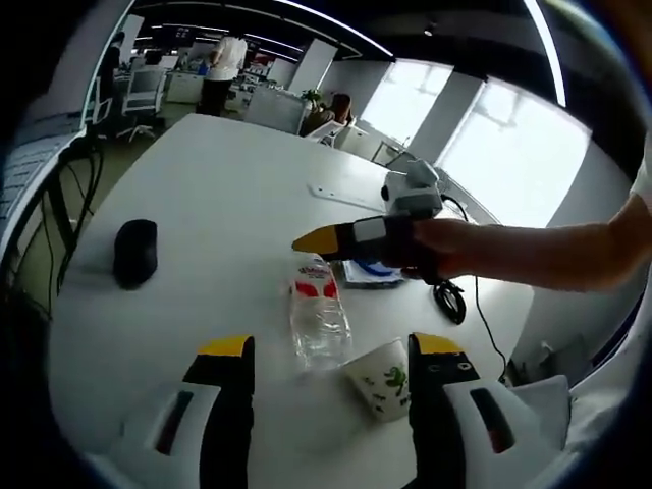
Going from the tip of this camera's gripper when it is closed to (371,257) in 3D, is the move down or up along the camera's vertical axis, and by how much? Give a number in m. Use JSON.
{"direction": "up", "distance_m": 0.035}

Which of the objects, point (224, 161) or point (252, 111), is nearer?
point (224, 161)

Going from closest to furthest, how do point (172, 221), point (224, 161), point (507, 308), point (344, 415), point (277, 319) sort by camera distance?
point (344, 415), point (277, 319), point (172, 221), point (224, 161), point (507, 308)

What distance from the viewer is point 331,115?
5.985ft

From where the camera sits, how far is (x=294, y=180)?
1.751 ft

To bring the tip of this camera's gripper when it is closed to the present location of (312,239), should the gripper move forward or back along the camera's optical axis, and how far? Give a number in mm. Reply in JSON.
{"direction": "forward", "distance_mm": 96}

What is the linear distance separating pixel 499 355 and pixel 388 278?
374 millimetres

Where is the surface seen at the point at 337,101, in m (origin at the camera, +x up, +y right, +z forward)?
(1.423, 0.059, 1.820)

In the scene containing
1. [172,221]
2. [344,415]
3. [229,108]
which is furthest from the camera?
[229,108]

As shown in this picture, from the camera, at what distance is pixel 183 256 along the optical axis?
22.7 cm

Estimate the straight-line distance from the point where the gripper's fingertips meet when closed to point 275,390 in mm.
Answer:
113

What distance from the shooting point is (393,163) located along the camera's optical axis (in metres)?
1.71

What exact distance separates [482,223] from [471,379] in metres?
2.69

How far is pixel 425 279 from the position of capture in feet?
0.83

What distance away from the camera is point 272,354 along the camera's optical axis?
19.6 cm

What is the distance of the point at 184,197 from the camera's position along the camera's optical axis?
0.30 m

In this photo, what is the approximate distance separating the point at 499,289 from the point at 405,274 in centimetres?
73.4

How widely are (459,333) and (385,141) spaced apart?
3.71 m

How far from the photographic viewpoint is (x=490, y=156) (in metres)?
1.99

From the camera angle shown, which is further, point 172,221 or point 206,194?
point 206,194

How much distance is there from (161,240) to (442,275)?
14.41 inches

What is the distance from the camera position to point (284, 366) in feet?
0.63

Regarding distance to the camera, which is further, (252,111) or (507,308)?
(252,111)

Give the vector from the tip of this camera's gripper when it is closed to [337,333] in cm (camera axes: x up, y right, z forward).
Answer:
(-4.2, 0.9, 8.2)

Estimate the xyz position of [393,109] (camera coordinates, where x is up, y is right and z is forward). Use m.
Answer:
(2.498, 1.156, 3.337)

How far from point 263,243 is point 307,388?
213 millimetres

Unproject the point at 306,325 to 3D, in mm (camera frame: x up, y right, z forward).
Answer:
(-84, -26, 207)
